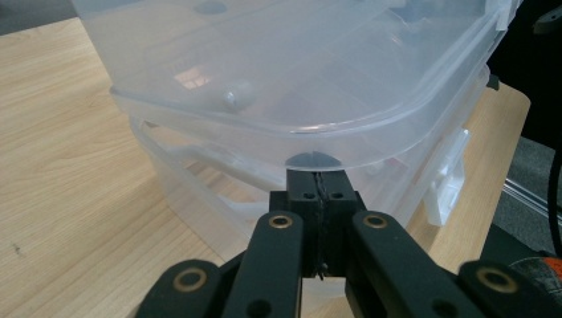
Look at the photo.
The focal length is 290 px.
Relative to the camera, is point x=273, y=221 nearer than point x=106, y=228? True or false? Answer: True
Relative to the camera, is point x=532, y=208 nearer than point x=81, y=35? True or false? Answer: False
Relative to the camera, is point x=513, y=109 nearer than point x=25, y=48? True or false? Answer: False
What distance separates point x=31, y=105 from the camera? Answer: Roughly 31.0 cm.
